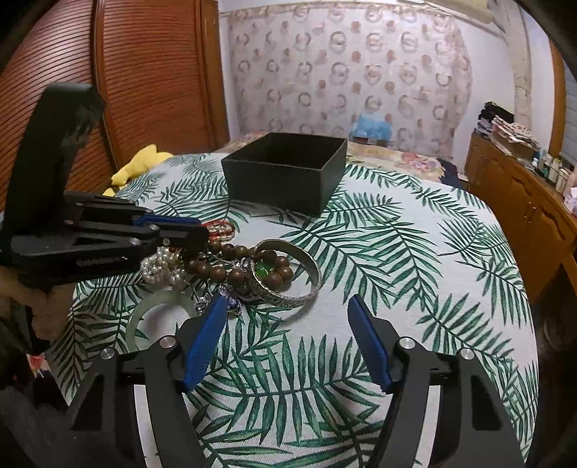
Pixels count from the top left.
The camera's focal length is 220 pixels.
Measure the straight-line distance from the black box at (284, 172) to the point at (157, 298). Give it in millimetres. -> 177 millimetres
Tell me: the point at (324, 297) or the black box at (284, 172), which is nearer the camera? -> The point at (324, 297)
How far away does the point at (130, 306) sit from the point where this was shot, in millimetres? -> 166 millimetres
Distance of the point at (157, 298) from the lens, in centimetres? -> 17.3 centimetres
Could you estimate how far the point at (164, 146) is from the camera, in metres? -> 0.980 metres
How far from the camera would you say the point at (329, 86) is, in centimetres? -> 162.7 centimetres
